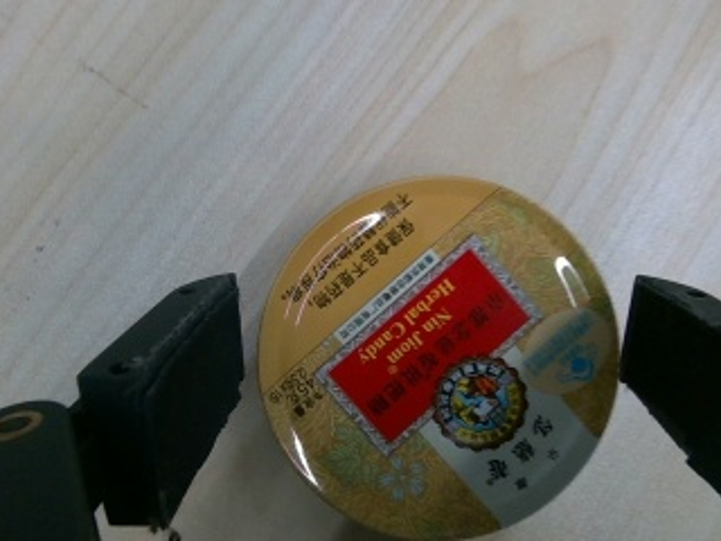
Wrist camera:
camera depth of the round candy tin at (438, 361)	9.3 cm
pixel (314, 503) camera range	11.6 cm
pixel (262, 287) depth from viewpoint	11.7 cm
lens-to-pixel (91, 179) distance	11.8 cm
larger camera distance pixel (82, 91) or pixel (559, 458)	pixel (82, 91)
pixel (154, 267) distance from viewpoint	11.7 cm
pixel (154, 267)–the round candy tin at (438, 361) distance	7.0 cm
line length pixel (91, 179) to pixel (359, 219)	6.9 cm
